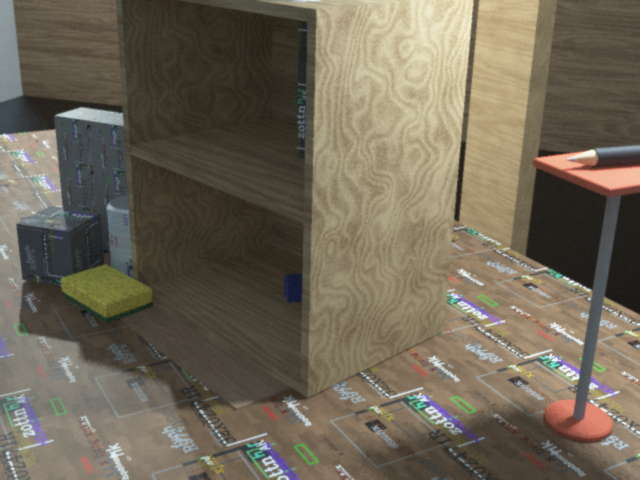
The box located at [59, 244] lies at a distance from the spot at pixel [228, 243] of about 23.5 centimeters.
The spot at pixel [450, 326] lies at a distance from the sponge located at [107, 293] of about 44.3 centimeters.
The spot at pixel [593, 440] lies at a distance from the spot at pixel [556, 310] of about 30.5 centimeters.
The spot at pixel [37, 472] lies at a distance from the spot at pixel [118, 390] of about 15.2 centimeters.
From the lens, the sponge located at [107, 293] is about 109.5 centimeters away.
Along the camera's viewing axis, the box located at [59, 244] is 114.9 centimeters out.
